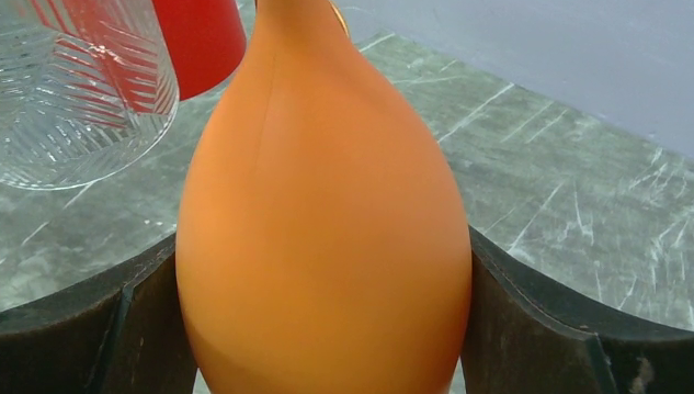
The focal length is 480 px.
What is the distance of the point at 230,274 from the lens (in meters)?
0.09

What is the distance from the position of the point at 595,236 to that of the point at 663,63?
172mm

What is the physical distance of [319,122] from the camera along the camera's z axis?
0.269ft

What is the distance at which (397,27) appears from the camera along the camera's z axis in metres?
0.55

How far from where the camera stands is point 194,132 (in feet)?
1.51

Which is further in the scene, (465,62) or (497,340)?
(465,62)

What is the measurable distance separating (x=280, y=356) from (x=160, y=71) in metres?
0.10

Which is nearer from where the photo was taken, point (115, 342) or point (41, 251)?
point (115, 342)

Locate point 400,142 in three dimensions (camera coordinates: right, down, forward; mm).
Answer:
(10, -10, 89)

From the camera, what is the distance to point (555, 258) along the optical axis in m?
0.40

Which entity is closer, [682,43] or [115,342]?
[115,342]

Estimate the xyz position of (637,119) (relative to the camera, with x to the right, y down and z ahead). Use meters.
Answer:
(0.295, -0.079, 0.473)

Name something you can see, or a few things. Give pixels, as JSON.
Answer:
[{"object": "orange wine glass", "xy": [322, 241]}]

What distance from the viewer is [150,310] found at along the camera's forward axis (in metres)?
0.10

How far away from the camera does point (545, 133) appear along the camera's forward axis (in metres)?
0.48

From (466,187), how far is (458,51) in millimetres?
182

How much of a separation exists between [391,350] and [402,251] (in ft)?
0.07

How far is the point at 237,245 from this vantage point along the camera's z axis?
8.7 cm
